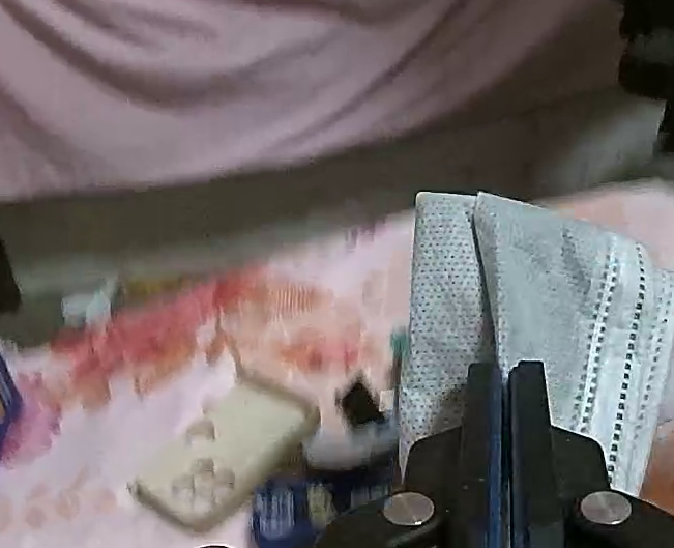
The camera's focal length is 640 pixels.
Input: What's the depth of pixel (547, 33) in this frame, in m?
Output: 0.945
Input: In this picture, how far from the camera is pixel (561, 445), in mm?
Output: 93
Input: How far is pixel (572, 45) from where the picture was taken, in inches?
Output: 37.8
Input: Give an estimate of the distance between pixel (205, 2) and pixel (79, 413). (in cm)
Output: 79.4
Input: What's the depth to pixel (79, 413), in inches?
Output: 11.3
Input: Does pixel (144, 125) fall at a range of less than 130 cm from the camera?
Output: Yes
